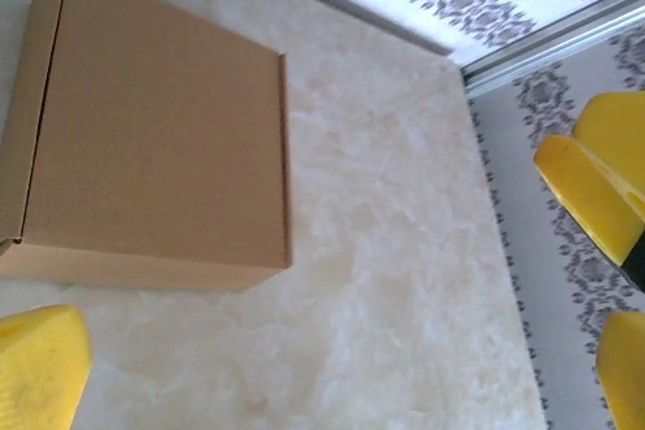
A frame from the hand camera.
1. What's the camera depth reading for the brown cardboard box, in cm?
25.8
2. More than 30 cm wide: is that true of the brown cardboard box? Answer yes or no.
No.
